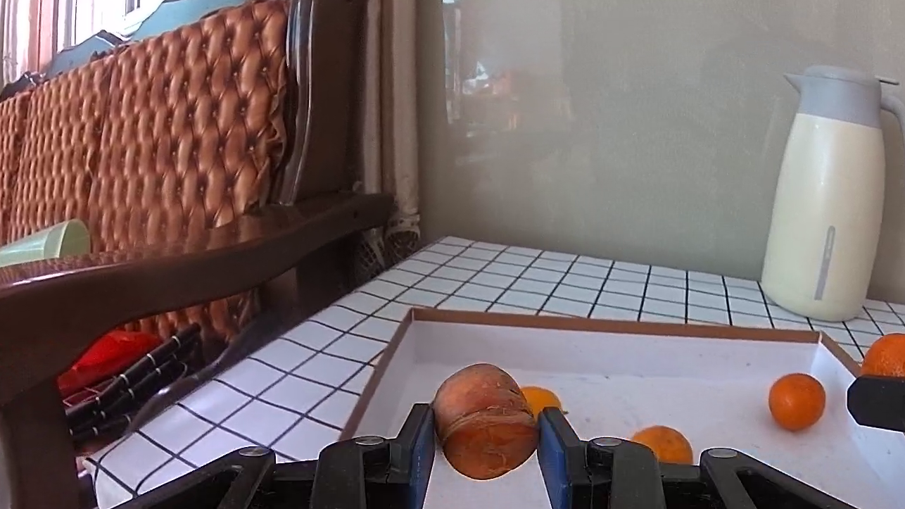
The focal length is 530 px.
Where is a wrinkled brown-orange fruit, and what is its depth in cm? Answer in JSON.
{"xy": [483, 429], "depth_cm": 13.4}
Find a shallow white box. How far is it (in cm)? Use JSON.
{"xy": [416, 341], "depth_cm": 38.9}
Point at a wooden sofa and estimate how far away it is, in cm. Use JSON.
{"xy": [157, 144], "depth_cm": 65.9}
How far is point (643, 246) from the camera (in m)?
0.679
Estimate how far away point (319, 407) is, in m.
0.342
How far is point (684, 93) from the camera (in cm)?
59.8
